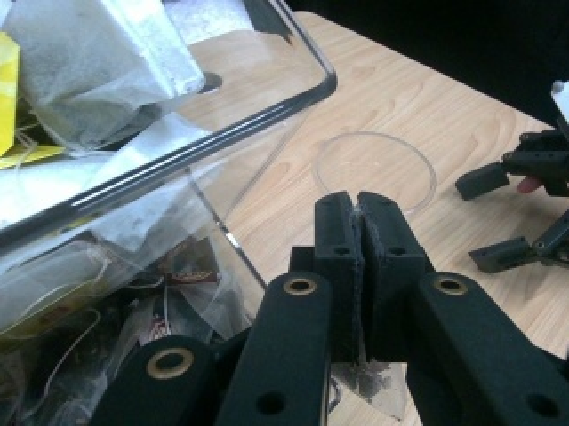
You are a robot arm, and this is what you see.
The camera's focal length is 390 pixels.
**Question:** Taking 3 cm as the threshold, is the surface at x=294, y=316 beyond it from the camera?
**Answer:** yes

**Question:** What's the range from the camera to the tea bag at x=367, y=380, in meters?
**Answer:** 0.089 m

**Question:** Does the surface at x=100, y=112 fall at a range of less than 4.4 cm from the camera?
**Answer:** no

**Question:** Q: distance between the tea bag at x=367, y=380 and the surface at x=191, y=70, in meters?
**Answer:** 0.084 m

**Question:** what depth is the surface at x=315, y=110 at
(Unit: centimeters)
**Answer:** 41.5 cm

